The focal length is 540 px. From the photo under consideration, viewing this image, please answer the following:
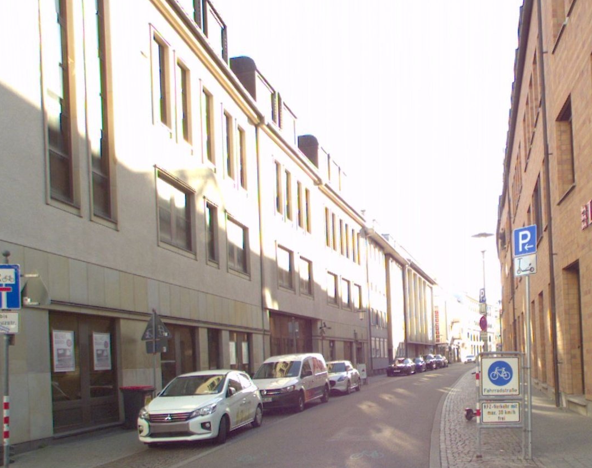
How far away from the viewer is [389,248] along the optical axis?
50.8 meters

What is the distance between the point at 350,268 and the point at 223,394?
1120 inches

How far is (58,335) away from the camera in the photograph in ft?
40.1

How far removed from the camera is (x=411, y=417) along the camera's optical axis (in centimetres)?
1230

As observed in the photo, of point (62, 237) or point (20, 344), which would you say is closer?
point (20, 344)

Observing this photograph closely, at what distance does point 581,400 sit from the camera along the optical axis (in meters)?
10.9

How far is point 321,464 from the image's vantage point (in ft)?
24.4

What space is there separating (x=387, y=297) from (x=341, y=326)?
17438 mm

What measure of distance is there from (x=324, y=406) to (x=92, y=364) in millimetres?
7062

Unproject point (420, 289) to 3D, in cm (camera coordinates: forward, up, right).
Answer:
(6868, -676, 1651)

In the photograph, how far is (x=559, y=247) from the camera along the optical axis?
514 inches

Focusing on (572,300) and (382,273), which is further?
(382,273)

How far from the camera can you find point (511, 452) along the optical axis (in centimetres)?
761

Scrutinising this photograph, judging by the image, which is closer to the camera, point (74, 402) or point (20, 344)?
point (20, 344)

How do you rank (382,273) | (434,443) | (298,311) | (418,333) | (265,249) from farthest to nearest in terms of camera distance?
(418,333)
(382,273)
(298,311)
(265,249)
(434,443)

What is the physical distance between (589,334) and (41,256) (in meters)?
11.4

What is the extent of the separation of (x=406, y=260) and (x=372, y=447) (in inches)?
1942

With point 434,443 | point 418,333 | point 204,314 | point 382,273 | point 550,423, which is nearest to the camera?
point 434,443

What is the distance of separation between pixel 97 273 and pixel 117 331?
153 cm

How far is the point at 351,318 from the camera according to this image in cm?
3807

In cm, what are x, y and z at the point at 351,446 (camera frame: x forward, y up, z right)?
(890, -362, 97)

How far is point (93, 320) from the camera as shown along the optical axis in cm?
1344

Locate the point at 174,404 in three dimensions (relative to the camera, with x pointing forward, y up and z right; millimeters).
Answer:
(10613, -3291, -2330)
